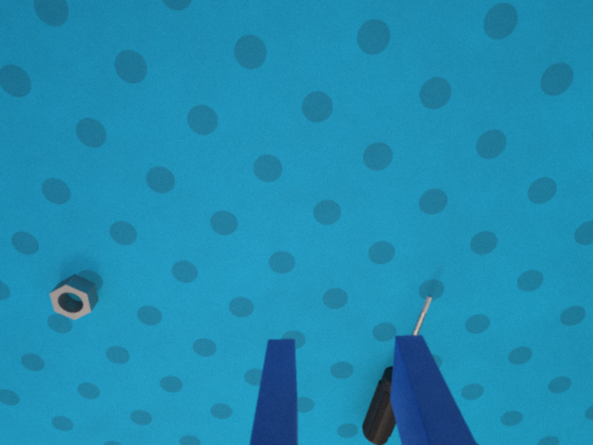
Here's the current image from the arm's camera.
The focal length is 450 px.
Please verify whether the lens is less than 40 cm from the screwdriver at pixel (x=380, y=402). Write 1 for yes and 0 for no.
1
in the picture how much farther away the surface at (x=523, y=409) is than the surface at (x=38, y=74)
Roughly is fine.
9 cm.
Find the distance between the nut at pixel (x=69, y=302) and the screwdriver at pixel (x=380, y=402). Roughly is fine.
18 cm.
I'd like to know the distance between the surface at (x=460, y=325) and the surface at (x=38, y=74). Roughly is fine.
24 cm.
